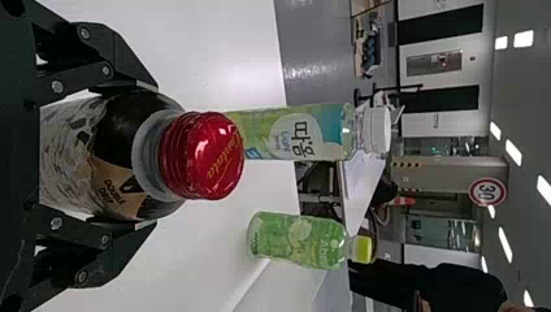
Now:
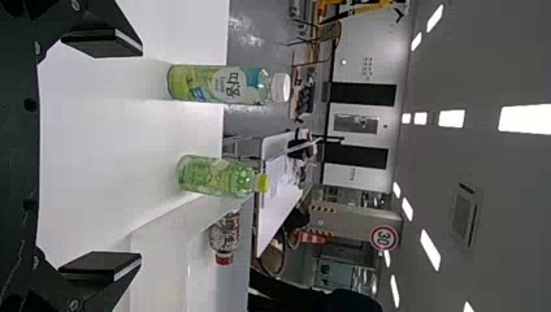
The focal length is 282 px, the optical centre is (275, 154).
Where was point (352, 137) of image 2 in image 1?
[431, 79]
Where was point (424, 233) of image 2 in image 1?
[541, 179]
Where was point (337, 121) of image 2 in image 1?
[410, 65]
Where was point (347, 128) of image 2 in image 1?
[424, 70]
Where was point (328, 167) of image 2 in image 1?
[405, 118]
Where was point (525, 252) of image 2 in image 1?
out of view
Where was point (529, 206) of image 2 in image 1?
out of view
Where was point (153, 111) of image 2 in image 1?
hidden
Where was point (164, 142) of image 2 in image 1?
[224, 216]
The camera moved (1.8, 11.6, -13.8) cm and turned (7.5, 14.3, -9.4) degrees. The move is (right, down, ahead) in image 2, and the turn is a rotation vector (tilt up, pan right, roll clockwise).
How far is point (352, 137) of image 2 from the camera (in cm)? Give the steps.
In image 1: (431, 79)
Lens distortion: small
Without the rotation = (431, 79) rotated by (-7.5, -14.3, 9.4) degrees = (353, 141)
Parallax in y = 141 - 137 = 4 px, too small to triangulate
Depth by eye ≈ 844.9 cm
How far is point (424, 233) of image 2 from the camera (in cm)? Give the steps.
In image 1: (541, 179)
Lens distortion: small
Without the rotation = (541, 179) rotated by (-7.5, -14.3, 9.4) degrees = (428, 241)
Parallax in y = 241 - 233 = 8 px, too small to triangulate
Depth by eye ≈ 538.0 cm
